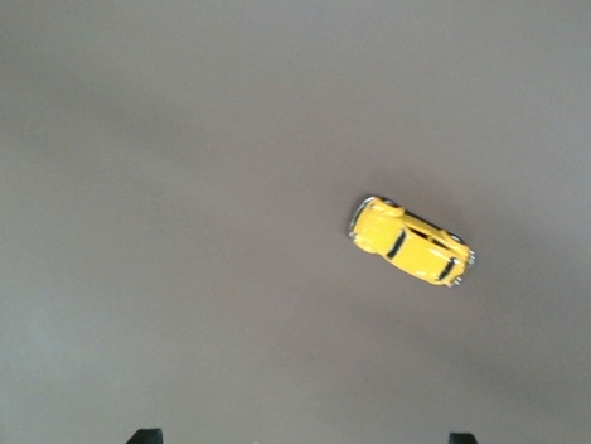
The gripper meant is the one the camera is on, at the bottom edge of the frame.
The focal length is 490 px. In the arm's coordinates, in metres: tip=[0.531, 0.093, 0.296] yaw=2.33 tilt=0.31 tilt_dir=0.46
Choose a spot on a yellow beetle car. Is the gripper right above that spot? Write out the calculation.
Yellow beetle car: at (418, 247)
Spot straight below the gripper: (355, 200)
Error right in the picture ≈ 0.055 m
Error up in the picture ≈ -0.031 m
Picture right, in the arm's axes = (cos(yaw), sin(yaw)) = (cos(2.33), sin(2.33)) = (-0.688, 0.725)
Picture up, in the arm's axes = (-sin(yaw), cos(yaw)) = (-0.725, -0.688)
Move = error right × picture right + error up × picture up = 0.055 × (-0.688, 0.725) + (-0.031) × (-0.725, -0.688) = (-0.015, 0.061) m
Target = tip + move = (0.531, 0.093) + (-0.015, 0.061) = (0.516, 0.154) m
Distance to move = √((-0.015)² + 0.061²) = 0.063 m
Lined up (within 0.02 m)? 0.063 ≥ 0.02, so no
